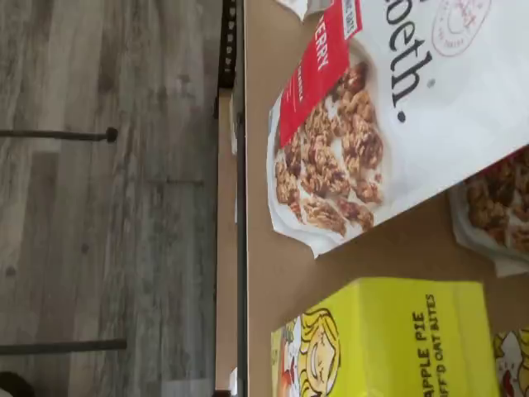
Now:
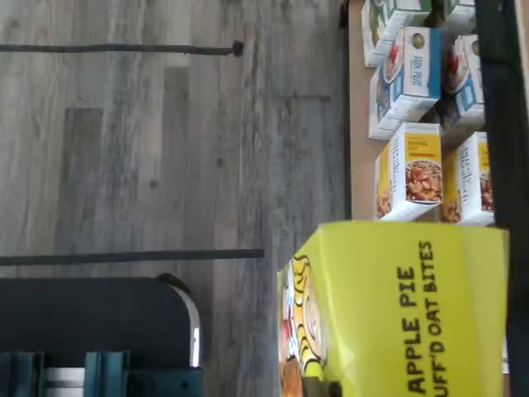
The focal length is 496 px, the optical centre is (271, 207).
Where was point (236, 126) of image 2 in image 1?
[105, 210]
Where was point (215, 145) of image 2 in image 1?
[81, 230]
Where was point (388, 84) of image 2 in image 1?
hidden
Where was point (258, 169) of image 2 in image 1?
[125, 254]
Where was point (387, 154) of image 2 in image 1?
hidden
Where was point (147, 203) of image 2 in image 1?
[1, 292]
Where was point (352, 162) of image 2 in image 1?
[218, 247]
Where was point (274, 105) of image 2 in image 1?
[146, 190]
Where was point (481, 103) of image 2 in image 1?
hidden
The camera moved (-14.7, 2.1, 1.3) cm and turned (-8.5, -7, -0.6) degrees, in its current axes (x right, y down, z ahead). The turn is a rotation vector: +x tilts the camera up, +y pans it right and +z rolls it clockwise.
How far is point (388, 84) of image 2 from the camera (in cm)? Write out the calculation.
Match in image 1: hidden, so can't triangulate
Estimated depth ≈ 90.5 cm
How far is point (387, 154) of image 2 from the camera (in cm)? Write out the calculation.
Match in image 1: hidden, so can't triangulate
Estimated depth ≈ 90.0 cm
